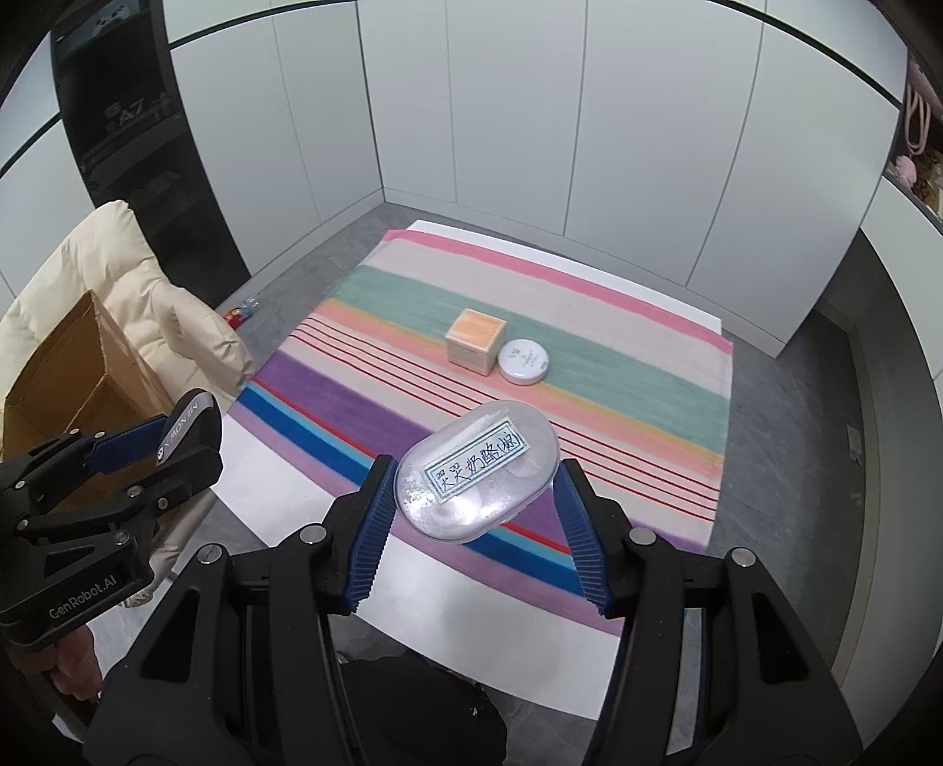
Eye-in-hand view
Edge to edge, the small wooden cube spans 5.8 cm.
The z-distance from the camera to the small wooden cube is 38.6 cm.
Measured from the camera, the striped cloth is 39.2 cm away.
